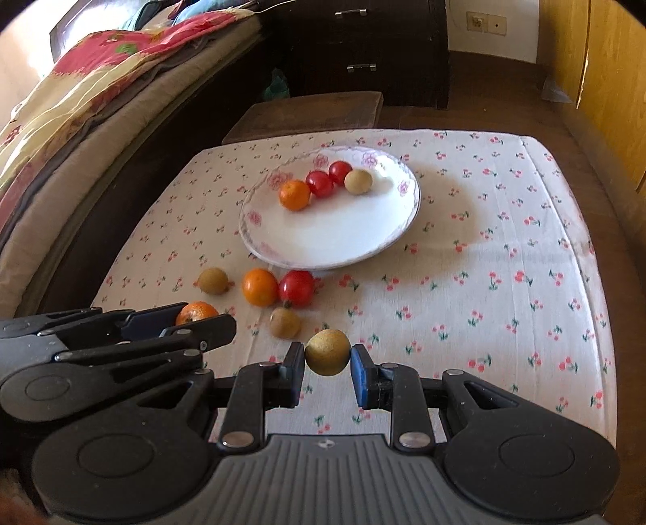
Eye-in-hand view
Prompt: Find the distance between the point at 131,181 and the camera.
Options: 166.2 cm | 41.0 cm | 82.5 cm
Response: 41.0 cm

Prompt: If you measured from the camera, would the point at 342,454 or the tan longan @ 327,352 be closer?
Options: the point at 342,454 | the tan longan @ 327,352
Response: the point at 342,454

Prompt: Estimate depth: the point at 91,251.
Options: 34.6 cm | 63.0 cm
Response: 34.6 cm

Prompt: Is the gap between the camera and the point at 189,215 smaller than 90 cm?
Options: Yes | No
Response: Yes

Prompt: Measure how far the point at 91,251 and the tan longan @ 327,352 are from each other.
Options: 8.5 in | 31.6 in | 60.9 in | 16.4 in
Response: 16.4 in

